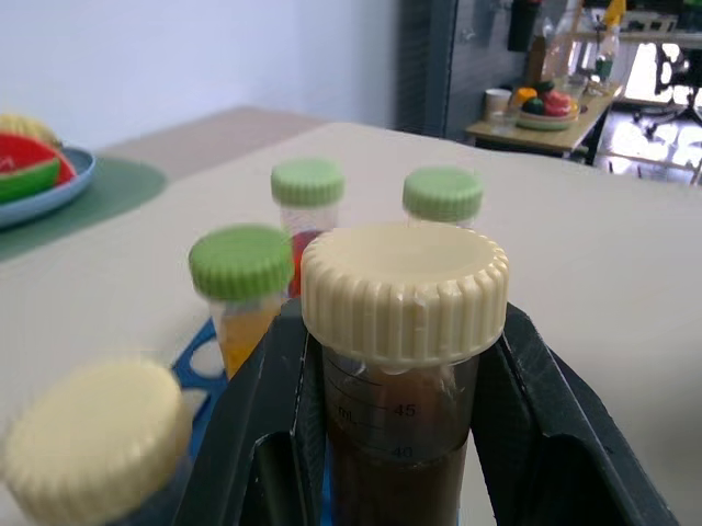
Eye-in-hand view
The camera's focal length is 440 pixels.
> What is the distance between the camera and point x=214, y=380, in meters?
approximately 0.197 m
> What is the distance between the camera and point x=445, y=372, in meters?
approximately 0.065 m
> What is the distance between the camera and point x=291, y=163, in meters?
approximately 0.210 m
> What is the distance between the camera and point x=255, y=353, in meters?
approximately 0.072 m
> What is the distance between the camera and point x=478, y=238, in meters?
approximately 0.071 m
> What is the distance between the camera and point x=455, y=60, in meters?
approximately 1.008 m
